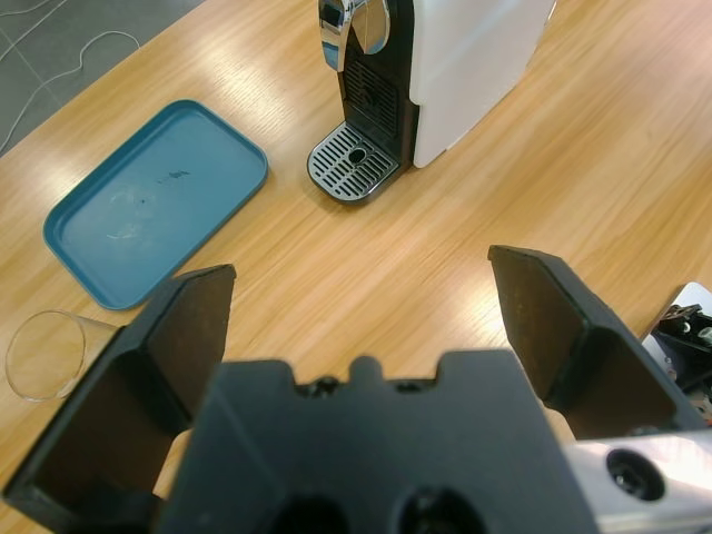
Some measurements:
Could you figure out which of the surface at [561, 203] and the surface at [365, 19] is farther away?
The surface at [561, 203].
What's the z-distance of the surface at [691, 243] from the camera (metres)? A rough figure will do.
0.33 metres.
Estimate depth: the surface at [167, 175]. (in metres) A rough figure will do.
0.39 metres.
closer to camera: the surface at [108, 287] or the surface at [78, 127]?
The surface at [108, 287].
